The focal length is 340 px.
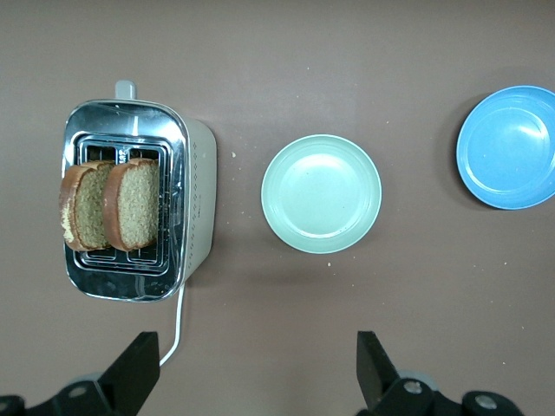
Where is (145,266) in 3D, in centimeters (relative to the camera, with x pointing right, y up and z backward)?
(-16.9, -6.9, -41.8)

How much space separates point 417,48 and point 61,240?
69.8cm

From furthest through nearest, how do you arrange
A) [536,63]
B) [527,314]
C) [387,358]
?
1. [527,314]
2. [536,63]
3. [387,358]

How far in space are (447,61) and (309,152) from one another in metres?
0.269

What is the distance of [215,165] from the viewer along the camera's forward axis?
0.552 metres

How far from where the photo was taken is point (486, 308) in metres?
0.604

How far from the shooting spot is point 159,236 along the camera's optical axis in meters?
0.411

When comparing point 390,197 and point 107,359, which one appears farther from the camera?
point 107,359

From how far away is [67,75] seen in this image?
1.836 ft

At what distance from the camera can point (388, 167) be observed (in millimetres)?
571

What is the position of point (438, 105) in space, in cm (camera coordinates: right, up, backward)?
(26.2, 17.7, -55.5)

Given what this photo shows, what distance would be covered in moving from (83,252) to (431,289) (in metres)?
0.555

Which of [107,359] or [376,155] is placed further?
[107,359]

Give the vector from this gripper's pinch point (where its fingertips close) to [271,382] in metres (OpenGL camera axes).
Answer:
(-0.006, -0.261, -0.468)

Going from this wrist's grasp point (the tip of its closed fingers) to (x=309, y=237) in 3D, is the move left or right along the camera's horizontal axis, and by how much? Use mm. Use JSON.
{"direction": "right", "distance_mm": 60}

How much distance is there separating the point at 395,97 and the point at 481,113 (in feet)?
0.465

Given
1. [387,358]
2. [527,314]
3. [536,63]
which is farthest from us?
[527,314]

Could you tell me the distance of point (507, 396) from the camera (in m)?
0.627

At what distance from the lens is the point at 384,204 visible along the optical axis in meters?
0.580

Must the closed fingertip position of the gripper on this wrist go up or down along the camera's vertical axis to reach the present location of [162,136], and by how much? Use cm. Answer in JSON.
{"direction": "up", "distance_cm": 15.0}

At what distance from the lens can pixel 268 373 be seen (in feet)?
2.066

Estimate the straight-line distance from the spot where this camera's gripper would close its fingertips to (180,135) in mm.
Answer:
296

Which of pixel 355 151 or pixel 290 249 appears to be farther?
pixel 290 249

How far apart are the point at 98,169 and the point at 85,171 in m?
0.019

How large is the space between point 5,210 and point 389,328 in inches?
28.51

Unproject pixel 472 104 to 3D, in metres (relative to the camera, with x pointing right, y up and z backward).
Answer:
(0.318, 0.178, -0.553)

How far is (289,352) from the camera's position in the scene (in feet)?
2.043
